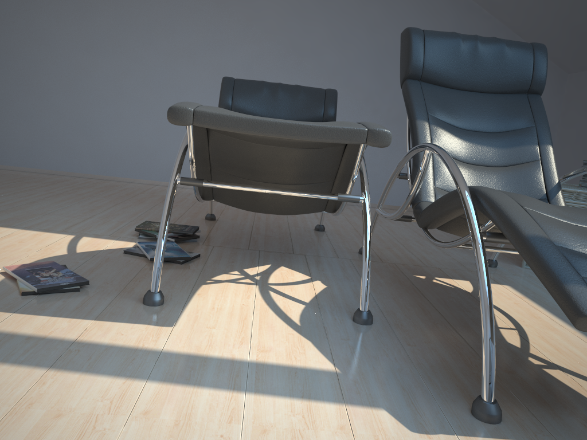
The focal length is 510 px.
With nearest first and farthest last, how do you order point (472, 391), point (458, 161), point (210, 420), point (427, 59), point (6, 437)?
point (6, 437), point (210, 420), point (472, 391), point (458, 161), point (427, 59)

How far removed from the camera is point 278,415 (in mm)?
1188

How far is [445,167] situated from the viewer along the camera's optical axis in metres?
2.30

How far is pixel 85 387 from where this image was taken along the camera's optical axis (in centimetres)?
122

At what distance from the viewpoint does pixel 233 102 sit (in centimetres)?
308

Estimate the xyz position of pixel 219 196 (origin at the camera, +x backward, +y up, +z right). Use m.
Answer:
(-2.39, 0.11, -0.35)

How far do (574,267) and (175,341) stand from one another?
1097 millimetres

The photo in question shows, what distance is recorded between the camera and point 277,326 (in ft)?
5.68

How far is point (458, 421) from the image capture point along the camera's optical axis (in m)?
1.25

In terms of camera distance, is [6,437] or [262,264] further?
[262,264]

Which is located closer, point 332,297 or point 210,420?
point 210,420

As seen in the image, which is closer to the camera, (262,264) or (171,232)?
(262,264)

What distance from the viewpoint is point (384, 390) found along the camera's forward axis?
137 cm

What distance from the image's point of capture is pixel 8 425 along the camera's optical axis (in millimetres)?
1042

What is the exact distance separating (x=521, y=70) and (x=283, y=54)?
8.88ft

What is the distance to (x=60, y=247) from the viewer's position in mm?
2400

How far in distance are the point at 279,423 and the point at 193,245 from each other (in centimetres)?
168

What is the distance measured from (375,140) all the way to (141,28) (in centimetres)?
402

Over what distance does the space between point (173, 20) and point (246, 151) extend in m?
3.27

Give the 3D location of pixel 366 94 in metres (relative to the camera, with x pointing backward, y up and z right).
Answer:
(-4.92, 1.21, 0.70)

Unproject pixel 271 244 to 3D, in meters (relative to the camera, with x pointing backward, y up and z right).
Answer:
(-2.95, -0.14, -0.13)

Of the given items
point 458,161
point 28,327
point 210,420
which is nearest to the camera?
point 210,420

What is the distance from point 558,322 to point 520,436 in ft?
3.49
